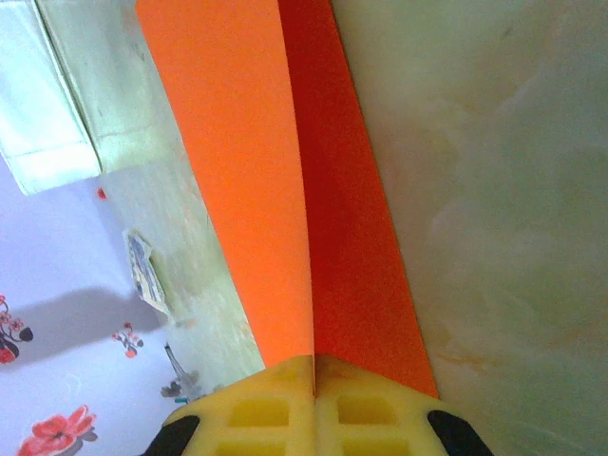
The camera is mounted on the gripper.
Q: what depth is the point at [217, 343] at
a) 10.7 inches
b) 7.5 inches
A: a
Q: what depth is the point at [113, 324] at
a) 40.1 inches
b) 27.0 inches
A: b
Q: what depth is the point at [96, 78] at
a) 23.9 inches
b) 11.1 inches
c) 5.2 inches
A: b
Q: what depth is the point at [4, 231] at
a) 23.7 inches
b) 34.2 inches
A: a
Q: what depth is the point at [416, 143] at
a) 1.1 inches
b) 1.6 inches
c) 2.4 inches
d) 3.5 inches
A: c
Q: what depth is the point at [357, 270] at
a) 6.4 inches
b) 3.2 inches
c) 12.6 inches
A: b
